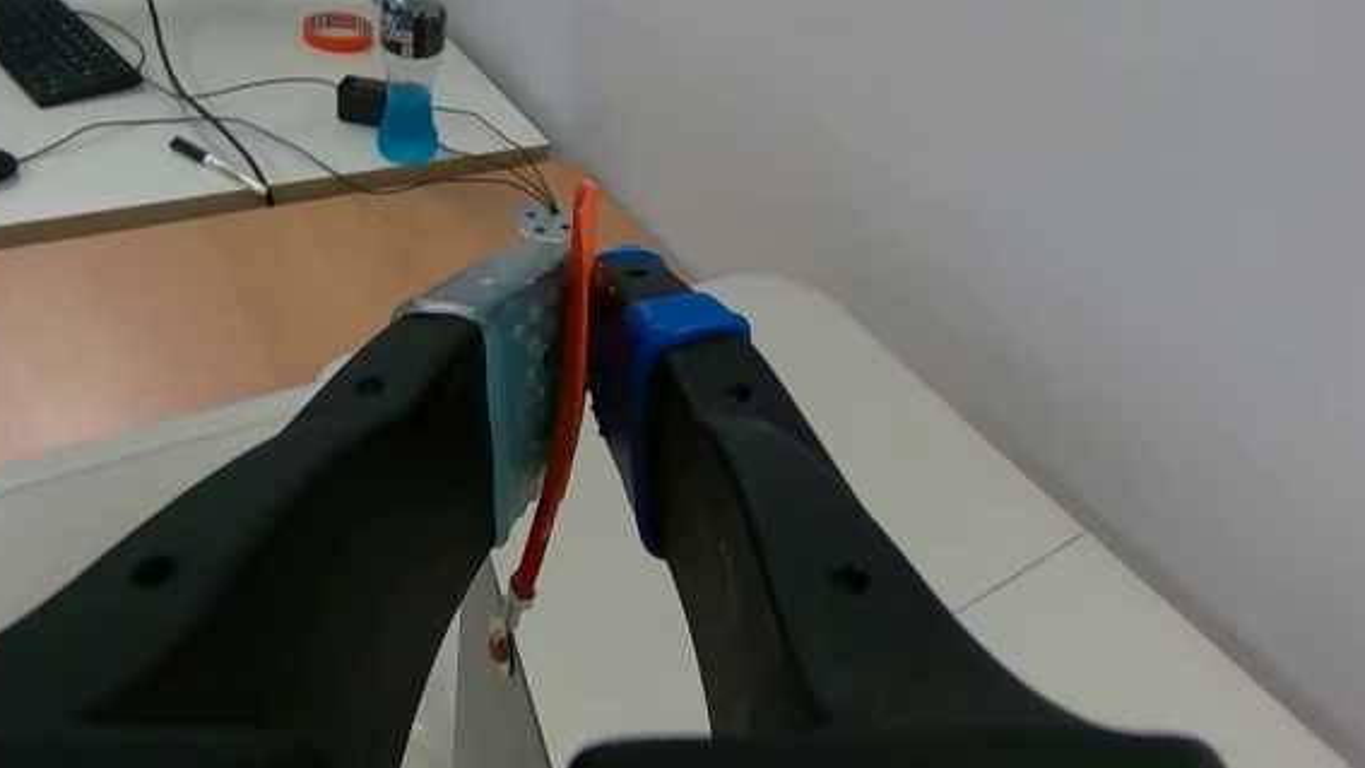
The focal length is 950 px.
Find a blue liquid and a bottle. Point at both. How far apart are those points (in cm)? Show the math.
Blue liquid: pixel (405, 136), depth ≈ 108.2 cm
Bottle: pixel (410, 13), depth ≈ 98.5 cm
Offset in the image plane ≈ 12.0 cm
Depth offset = 108.2 − 98.5 = 9.7 cm
Straight-line distance = √(offset in the image plane² + depth offset²) = √(12.0² + 9.7²) = 15.4 cm
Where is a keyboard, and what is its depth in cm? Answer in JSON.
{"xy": [15, 15], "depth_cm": 114.2}
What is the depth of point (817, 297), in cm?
67.3
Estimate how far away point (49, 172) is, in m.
0.937
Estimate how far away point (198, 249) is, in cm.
91.2
